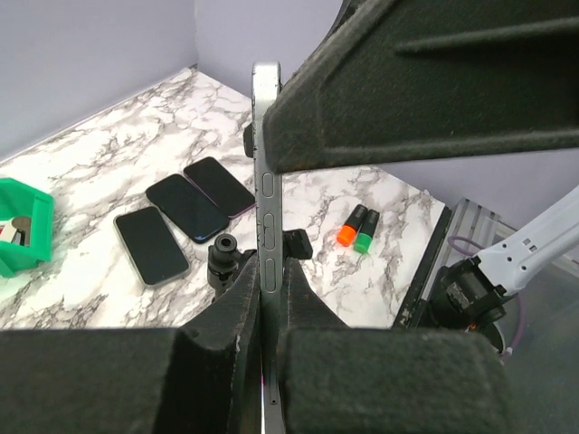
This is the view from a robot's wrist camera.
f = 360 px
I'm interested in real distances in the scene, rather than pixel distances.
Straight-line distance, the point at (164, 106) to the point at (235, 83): 21 centimetres.
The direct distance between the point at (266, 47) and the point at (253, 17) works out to 7 centimetres.
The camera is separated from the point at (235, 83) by 91 centimetres.
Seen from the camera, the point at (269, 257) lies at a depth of 11 centimetres.
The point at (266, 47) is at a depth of 80 centimetres.
